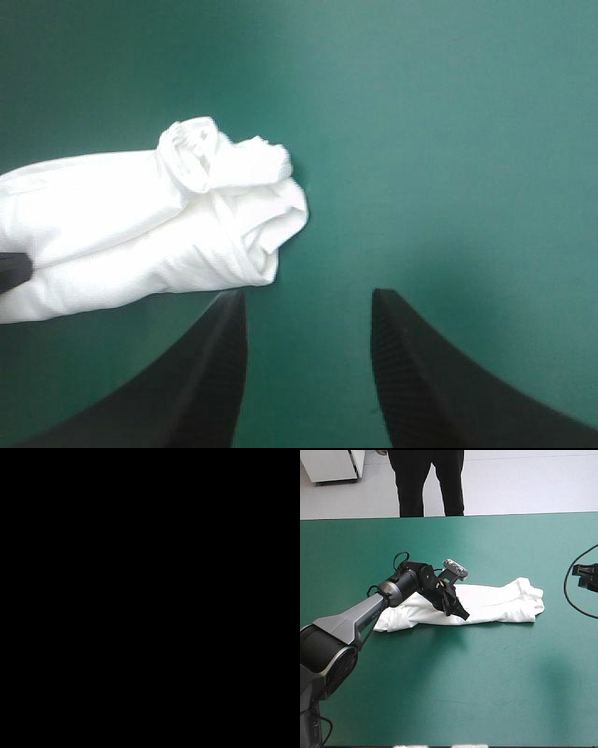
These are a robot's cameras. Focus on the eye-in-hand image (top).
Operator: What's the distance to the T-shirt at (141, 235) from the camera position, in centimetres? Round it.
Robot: 37 cm
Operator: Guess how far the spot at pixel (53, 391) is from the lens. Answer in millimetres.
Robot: 388 mm
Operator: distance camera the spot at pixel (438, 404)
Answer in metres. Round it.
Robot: 0.07 m
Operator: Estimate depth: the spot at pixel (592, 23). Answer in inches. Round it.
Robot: 12 in
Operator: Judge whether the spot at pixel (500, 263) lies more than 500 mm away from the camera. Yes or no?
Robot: No
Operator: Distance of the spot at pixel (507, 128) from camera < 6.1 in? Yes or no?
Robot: No
